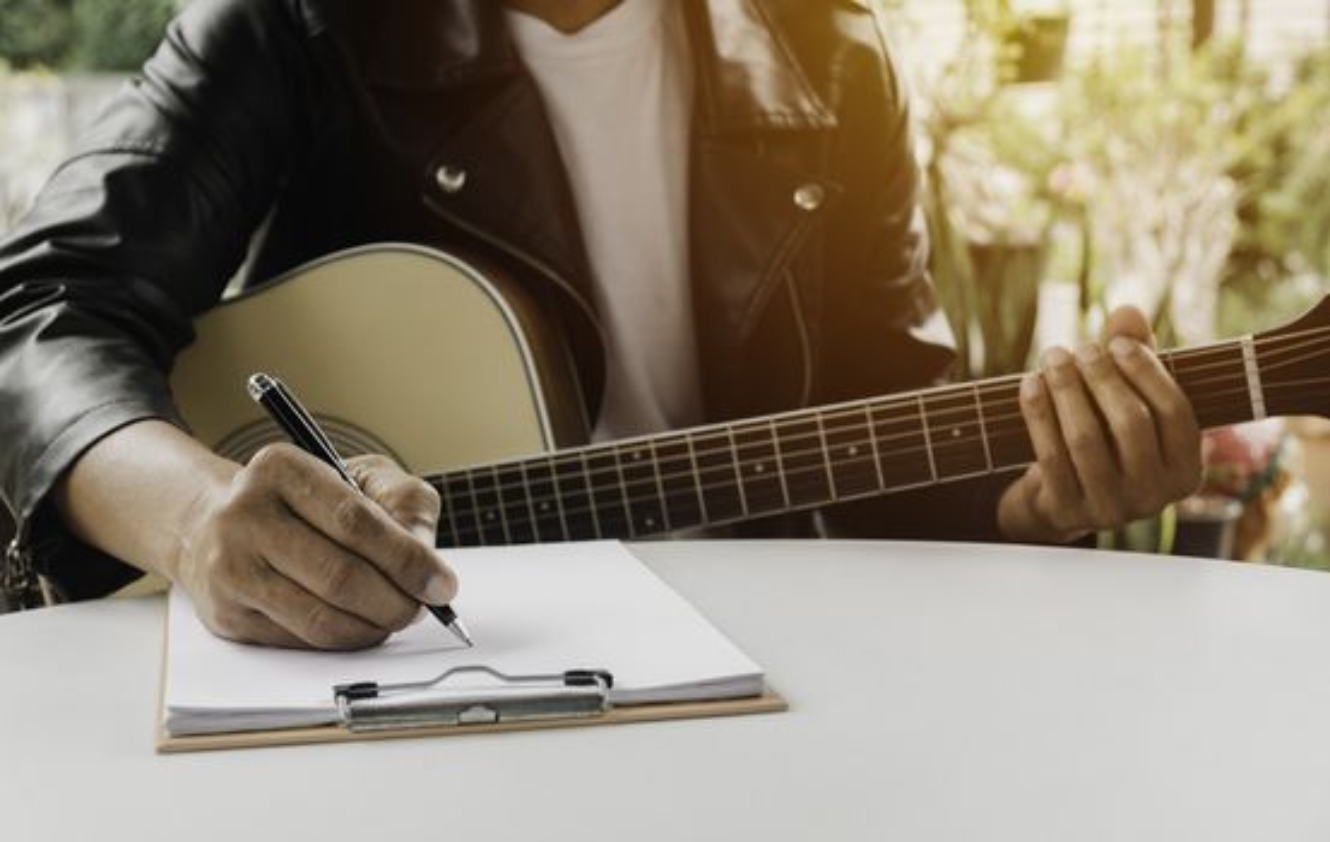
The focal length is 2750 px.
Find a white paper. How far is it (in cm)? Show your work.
Pixel: (501, 629)
Edges: (169, 677), (703, 619)
Size in the image = sqrt((703 - 169)**2 + (677 - 619)**2) = 537 px
Actual size ~ 20.9 cm
Distance = focal length * actual size / size in the image = 2750 * 20.9 / 537 = 107.0 cm
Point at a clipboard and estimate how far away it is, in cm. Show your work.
Pixel: (470, 713)
Edges: (157, 732), (778, 694)
Size in the image = sqrt((778 - 157)**2 + (732 - 694)**2) = 622 px
Actual size ~ 22.6 cm
Distance = focal length * actual size / size in the image = 2750 * 22.6 / 622 = 99.9 cm
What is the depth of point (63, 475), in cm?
128.2
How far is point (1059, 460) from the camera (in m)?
1.327
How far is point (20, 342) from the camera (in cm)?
136.5
